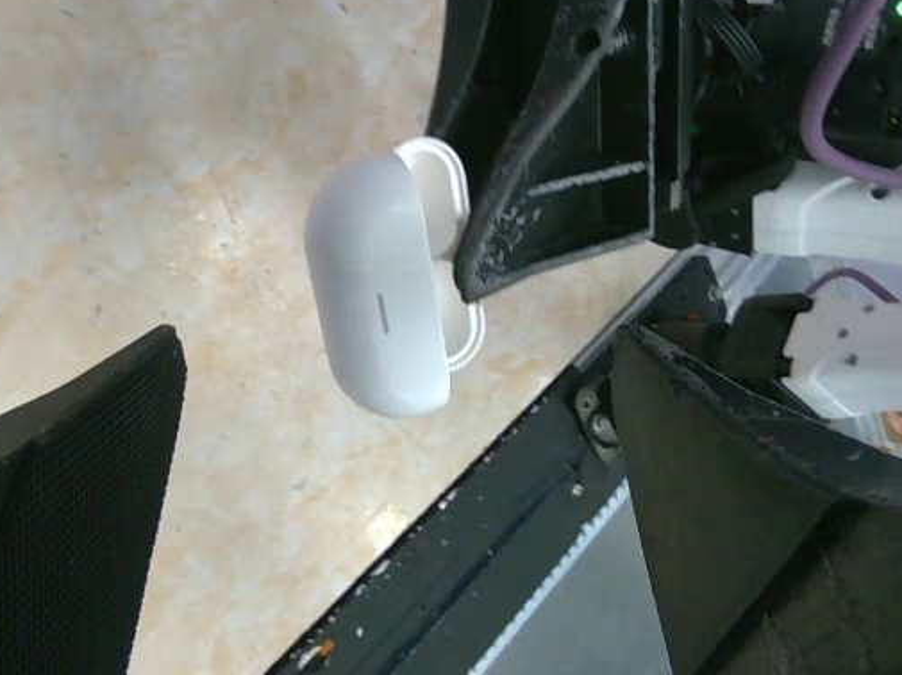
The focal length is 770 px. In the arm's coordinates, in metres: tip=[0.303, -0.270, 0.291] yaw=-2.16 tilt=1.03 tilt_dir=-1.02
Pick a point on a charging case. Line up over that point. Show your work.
Charging case: at (390, 211)
Where the gripper would land: (75, 296)
Gap right in the image ~ 0.009 m
Gap up in the image ~ 0.028 m
Image right, in the arm's axes = (cos(yaw), sin(yaw)) = (cos(-2.16), sin(-2.16)) = (-0.556, -0.831)
Image up, in the arm's axes = (-sin(yaw), cos(yaw)) = (0.831, -0.556)
Move = gap right * image right + gap up * image up = 0.009 * (-0.556, -0.831) + 0.028 * (0.831, -0.556) = (0.018, -0.023) m
New position = tip + move = (0.303, -0.270) + (0.018, -0.023) = (0.321, -0.293) m
Distance to move = sqrt(0.018**2 + (-0.023)**2) = 0.029 m
Lined up before moving (within 0.02 m)? 0.029 >= 0.02, so no
